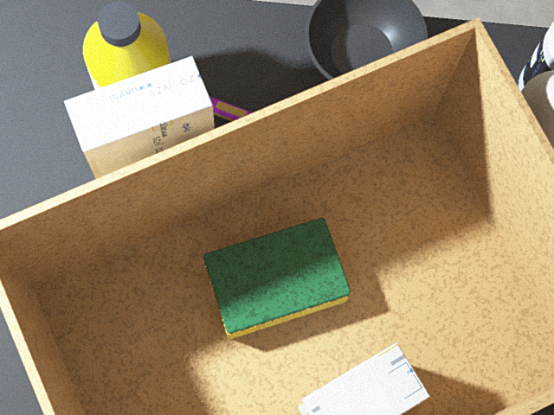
what depth is the box at (x=141, y=116) at
[mm] Use a full sentence. The camera is separated from the box at (x=141, y=116) by 700 millimetres.
what's the real distance the box at (x=141, y=116) to the bowl at (x=360, y=32)
[mm] Use a full sentence. distance from the box at (x=141, y=116) to the bowl at (x=360, y=32) is roughly 280 millimetres
How far is the sponge at (x=276, y=277) from where the picture was taken? [mm] Use a full sentence. The depth of the sponge at (x=276, y=277) is 809 millimetres.
How distant is the sponge at (x=276, y=277) from the point at (x=218, y=98)? [mm] Use a full sentence. The distance from the point at (x=218, y=98) to the sponge at (x=276, y=277) is 177 millimetres.
Please give distance of the point at (x=296, y=0) from the point at (x=5, y=132). [mm] Use a full sentence. The direct distance between the point at (x=296, y=0) and the point at (x=5, y=132) works out to 1129 millimetres.
What's the depth to the bowl at (x=360, y=32)? [mm] Use a full sentence. Seen from the camera, the bowl at (x=360, y=32) lies at a depth of 905 millimetres.
